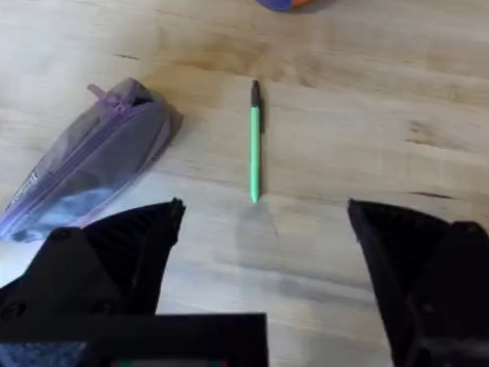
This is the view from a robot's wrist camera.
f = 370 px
- Identify the one closer to the camera: the green pen at (256, 98) or the pencil pouch at (116, 138).
= pencil pouch
- Need the pencil pouch at (116, 138)'s length. Use cm. Roughly is fine. Leave out the unit.
= 20
- Measure the green pen at (256, 98) to the pencil pouch at (116, 138), straight line. Use cm. Roughly is fine. Leave out the unit.
= 17
